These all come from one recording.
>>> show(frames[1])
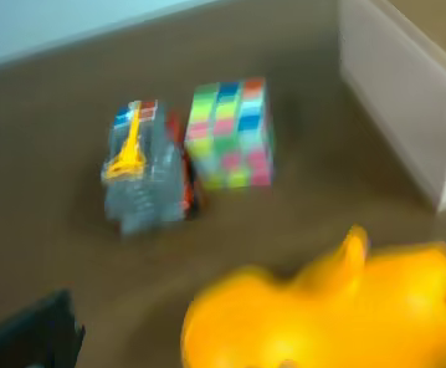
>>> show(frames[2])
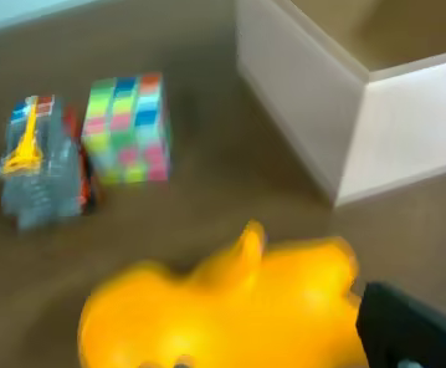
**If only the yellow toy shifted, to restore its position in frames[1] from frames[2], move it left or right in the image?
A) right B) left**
A)

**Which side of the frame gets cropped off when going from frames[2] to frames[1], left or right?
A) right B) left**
A)

